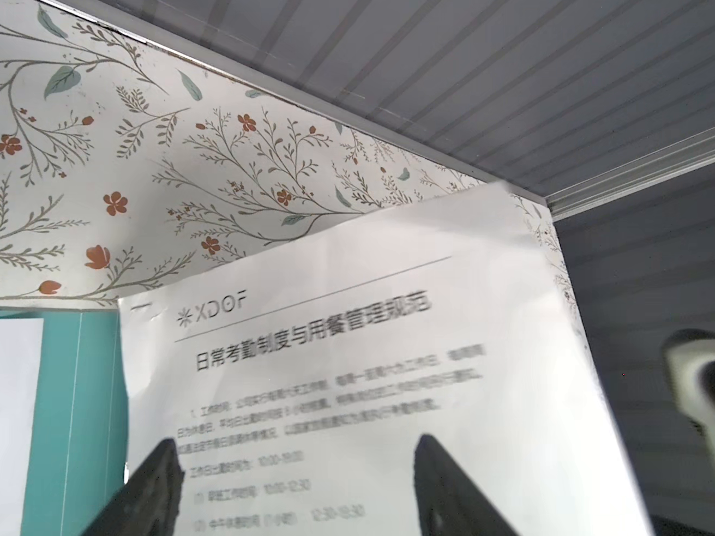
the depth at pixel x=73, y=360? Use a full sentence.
Measured from the camera, pixel x=73, y=360 is 20.0 cm away.
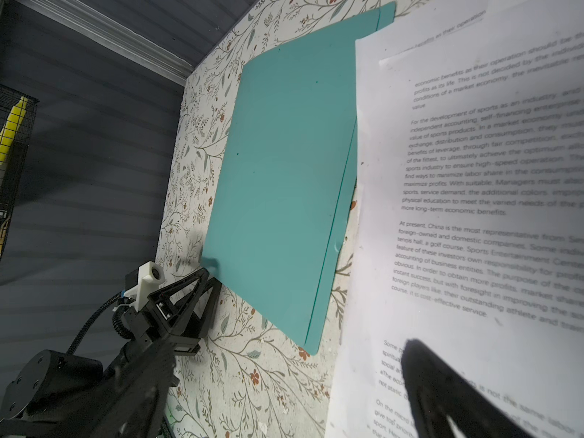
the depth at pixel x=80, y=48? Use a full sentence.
Measured from the camera, pixel x=80, y=48 is 56.3 cm away.
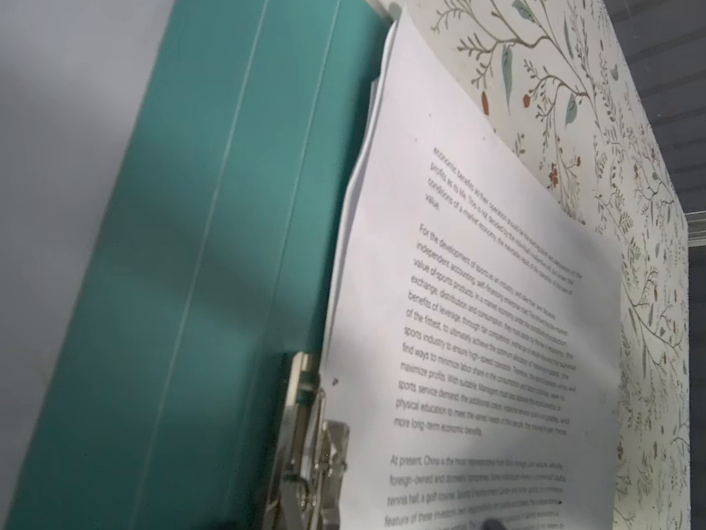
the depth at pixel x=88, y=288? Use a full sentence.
Measured from the camera, pixel x=88, y=288 is 8.0 cm away.
